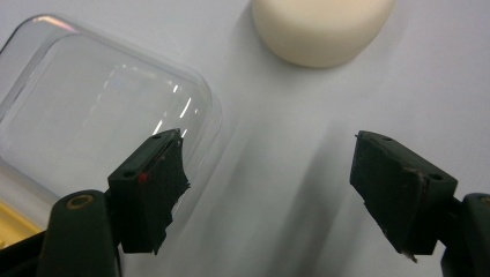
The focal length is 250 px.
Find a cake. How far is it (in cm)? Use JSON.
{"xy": [323, 25], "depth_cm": 10.3}
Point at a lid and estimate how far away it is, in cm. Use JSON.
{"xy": [98, 114], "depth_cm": 15.2}
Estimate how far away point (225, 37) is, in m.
0.150
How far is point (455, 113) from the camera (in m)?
0.123
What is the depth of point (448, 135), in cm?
12.1
